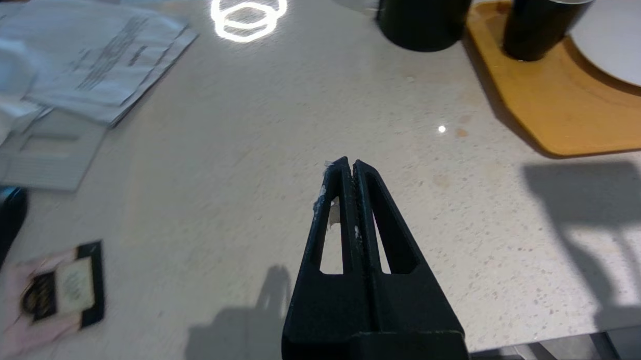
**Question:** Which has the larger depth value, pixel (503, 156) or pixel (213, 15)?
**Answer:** Pixel (213, 15)

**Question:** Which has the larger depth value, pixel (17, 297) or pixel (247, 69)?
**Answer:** Pixel (247, 69)

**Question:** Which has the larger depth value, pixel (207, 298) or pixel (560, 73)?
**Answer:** Pixel (560, 73)

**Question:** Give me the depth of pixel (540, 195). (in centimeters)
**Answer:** Roughly 39.2 centimeters

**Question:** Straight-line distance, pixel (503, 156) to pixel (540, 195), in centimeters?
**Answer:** Roughly 6.2 centimeters

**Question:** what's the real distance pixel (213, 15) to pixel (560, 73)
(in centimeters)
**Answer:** Roughly 54.5 centimeters

